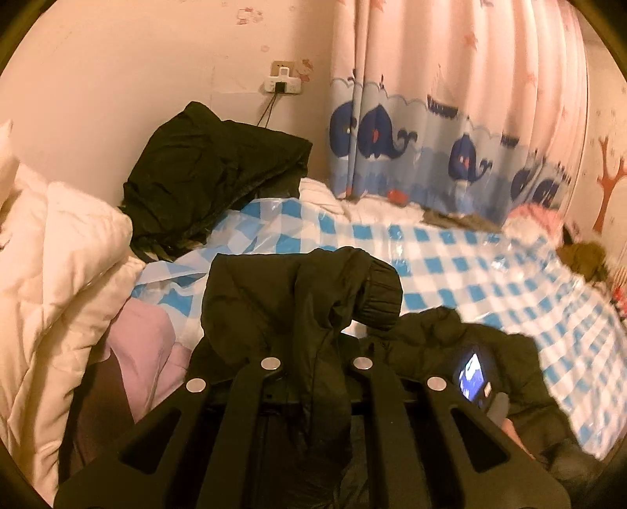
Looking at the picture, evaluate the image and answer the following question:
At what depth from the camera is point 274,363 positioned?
0.286ft

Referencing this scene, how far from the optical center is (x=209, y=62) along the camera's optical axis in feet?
2.221

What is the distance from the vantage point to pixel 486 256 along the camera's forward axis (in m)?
0.675

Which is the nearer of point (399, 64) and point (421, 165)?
point (399, 64)

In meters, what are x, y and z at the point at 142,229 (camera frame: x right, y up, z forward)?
(-0.338, 0.054, 0.393)

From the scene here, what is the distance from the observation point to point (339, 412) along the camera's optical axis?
71 mm

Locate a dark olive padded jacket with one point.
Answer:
(298,298)

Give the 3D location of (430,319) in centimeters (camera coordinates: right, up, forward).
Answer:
(24.0, -12.7, 43.6)

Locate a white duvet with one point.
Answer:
[55,266]

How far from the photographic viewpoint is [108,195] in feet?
1.276

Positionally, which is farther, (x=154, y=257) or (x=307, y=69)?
(x=307, y=69)

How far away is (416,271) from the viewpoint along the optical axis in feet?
2.017

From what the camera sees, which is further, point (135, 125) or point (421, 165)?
point (421, 165)

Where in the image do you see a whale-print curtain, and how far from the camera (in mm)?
(451,118), 747 mm

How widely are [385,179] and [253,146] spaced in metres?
0.565

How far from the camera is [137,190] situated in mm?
406

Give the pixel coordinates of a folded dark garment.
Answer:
[212, 172]

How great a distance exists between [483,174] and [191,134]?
1.133m

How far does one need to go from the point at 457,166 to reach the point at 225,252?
2.989ft

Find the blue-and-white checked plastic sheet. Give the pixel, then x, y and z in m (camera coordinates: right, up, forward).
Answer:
(451, 251), at (0.438, 0.018, 0.672)

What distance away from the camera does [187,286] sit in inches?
14.49

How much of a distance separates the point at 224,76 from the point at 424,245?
102.8 cm
